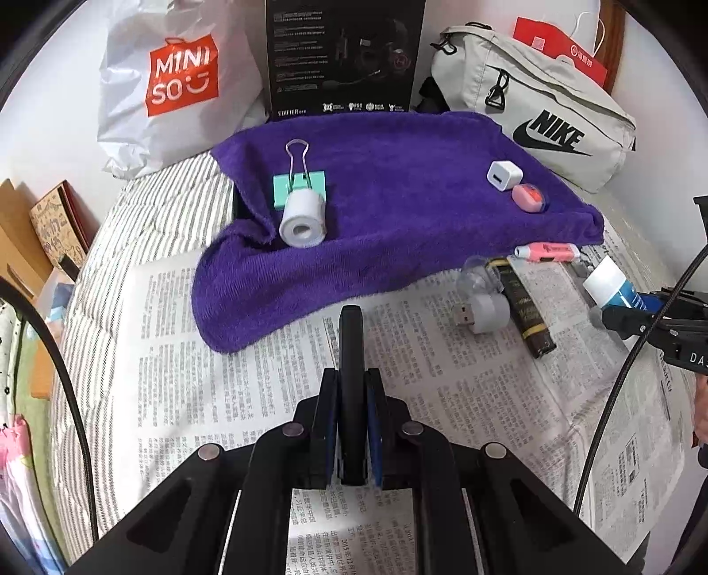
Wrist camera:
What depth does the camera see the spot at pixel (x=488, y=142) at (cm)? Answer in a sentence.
In camera coordinates, the spot at pixel (x=488, y=142) has a depth of 28.1 centimeters.
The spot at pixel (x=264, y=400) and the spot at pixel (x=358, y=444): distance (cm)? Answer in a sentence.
The actual distance between the spot at pixel (x=264, y=400) and the spot at pixel (x=358, y=444) is close to 5.6 centimeters.
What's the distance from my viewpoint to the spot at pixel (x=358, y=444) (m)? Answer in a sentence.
The spot at pixel (x=358, y=444) is at a depth of 0.101 meters.
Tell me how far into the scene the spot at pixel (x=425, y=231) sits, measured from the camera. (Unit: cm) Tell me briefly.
The depth of the spot at pixel (x=425, y=231) is 14.8 centimeters.
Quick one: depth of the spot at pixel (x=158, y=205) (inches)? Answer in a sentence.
The distance between the lens and the spot at pixel (x=158, y=205) is 8.7 inches.
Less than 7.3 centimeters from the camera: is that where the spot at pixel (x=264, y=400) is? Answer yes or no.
No
